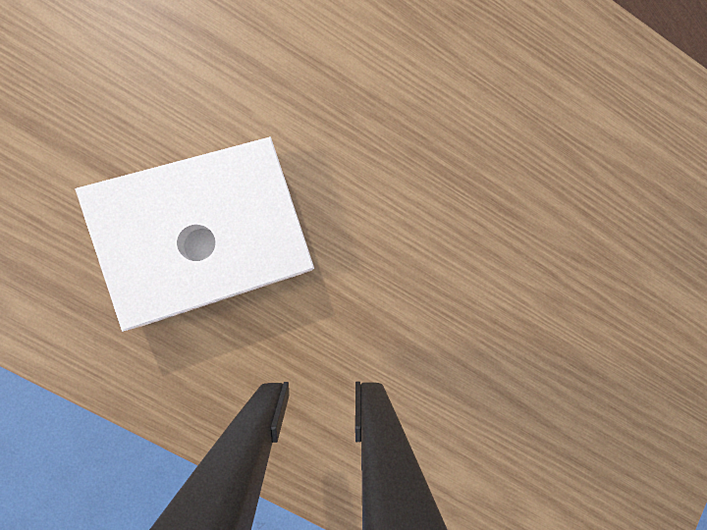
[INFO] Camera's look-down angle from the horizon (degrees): 80 degrees
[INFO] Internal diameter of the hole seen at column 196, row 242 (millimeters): 12 mm
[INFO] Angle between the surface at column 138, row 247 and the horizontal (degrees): 0 degrees
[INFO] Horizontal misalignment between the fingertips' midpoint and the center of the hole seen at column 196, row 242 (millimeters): 57 mm
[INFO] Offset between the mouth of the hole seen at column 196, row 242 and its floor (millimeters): 10 mm
